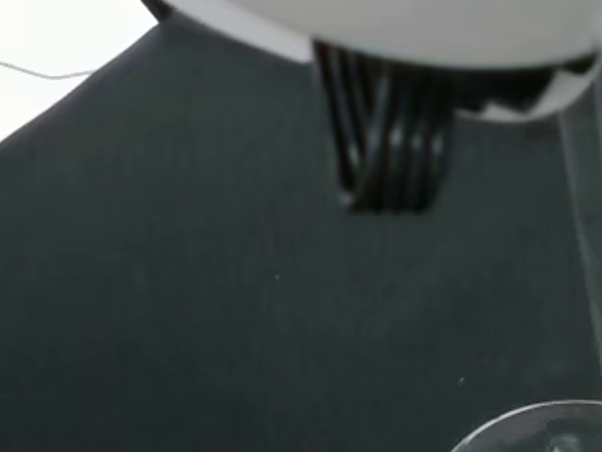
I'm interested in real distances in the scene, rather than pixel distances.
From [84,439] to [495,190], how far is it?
198mm

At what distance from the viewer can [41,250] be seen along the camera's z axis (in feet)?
1.677

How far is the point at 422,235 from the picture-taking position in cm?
46.8

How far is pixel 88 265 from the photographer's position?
497mm

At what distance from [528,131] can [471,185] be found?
43mm

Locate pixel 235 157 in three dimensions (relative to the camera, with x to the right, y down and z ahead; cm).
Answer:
(-3.1, -3.2, 53.5)

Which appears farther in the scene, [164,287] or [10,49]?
[10,49]

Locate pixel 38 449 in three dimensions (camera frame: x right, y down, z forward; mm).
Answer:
(-98, 83, 421)

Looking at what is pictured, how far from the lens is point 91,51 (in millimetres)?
2089

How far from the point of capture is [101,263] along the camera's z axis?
1.627ft

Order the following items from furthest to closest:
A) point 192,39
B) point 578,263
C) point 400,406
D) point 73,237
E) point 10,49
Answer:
point 10,49, point 192,39, point 73,237, point 578,263, point 400,406

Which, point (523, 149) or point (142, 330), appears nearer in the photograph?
point (142, 330)

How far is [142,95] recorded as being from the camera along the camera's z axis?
1.938 ft

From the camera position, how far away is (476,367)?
409 millimetres

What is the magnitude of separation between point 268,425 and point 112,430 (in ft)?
0.198

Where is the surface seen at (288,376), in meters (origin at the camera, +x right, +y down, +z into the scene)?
(-0.005, 0.057, 0.423)

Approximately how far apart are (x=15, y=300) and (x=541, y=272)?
0.728 ft

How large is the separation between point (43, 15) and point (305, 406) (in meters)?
1.925

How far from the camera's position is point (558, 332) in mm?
414

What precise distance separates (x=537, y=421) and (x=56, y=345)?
24.9 centimetres

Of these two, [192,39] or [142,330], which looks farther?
[192,39]

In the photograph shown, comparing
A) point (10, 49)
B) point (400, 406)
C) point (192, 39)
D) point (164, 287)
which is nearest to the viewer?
point (400, 406)

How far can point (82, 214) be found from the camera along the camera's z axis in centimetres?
52.5
